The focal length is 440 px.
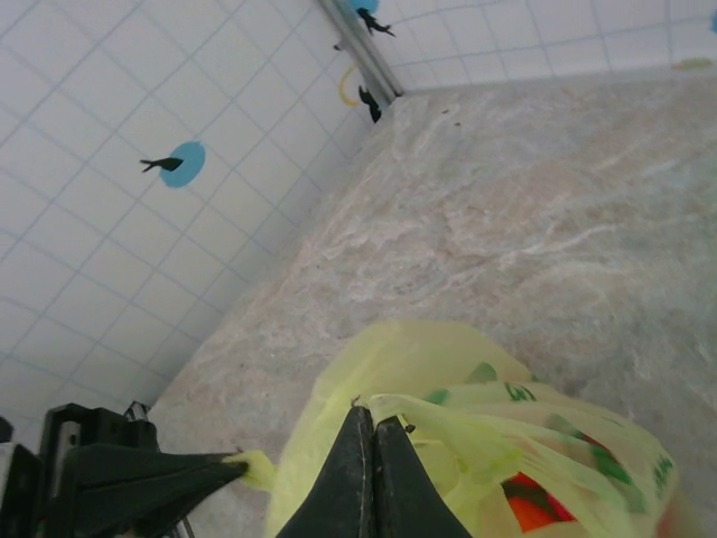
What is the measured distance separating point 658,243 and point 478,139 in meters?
0.295

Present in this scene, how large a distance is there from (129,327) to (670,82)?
0.801 meters

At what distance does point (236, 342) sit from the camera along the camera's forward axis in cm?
66.5

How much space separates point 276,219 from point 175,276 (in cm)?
20.1

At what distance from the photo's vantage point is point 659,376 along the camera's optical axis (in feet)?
1.037

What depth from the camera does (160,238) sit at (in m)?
0.696

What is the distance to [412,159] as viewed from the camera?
0.669m

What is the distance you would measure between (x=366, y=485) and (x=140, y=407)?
2.588ft

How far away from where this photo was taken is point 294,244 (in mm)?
731

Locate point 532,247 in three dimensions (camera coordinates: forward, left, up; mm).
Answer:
(448, -174, 23)

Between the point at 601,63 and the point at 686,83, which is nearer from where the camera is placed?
the point at 686,83

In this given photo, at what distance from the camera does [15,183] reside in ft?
1.876

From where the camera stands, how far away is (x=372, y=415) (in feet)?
0.280

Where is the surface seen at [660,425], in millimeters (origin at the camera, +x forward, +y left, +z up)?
(298, -205, -107)

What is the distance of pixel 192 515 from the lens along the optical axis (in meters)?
0.508

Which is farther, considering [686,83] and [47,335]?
[47,335]

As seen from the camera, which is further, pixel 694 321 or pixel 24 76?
pixel 24 76
